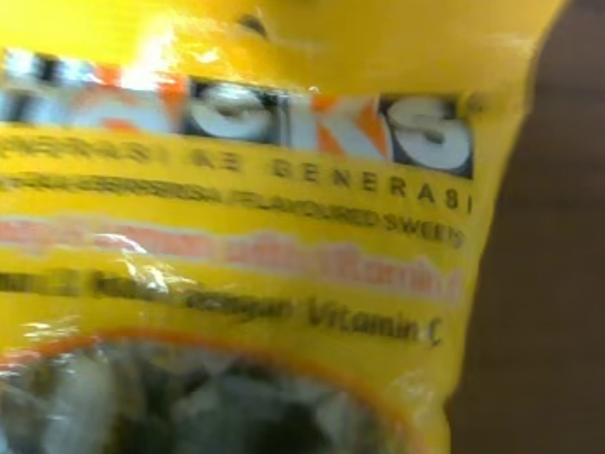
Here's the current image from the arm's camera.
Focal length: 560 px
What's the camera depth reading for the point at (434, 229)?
10.4 cm
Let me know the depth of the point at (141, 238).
9.2 cm
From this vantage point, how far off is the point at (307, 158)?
10.1 cm
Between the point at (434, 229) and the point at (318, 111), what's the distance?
2.9 cm
